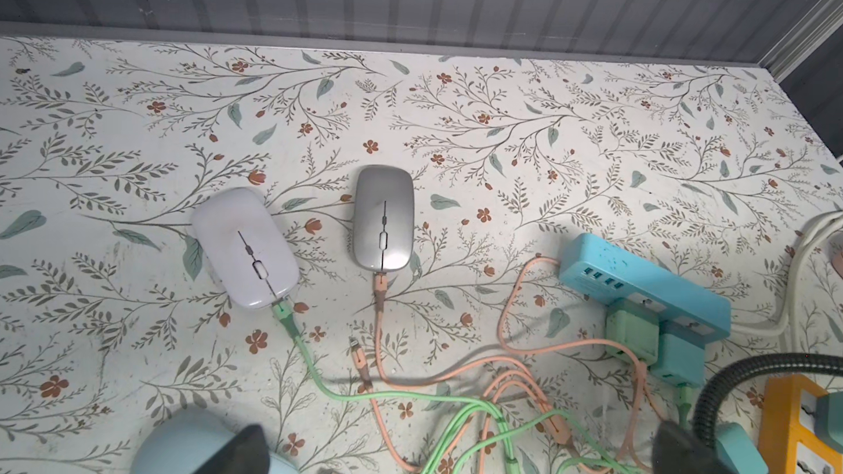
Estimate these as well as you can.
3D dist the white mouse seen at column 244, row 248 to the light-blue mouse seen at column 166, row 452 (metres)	0.137
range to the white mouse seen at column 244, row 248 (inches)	12.5
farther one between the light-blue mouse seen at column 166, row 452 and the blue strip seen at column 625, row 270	blue strip
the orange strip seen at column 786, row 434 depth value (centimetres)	33.9
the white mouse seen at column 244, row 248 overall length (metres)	0.107
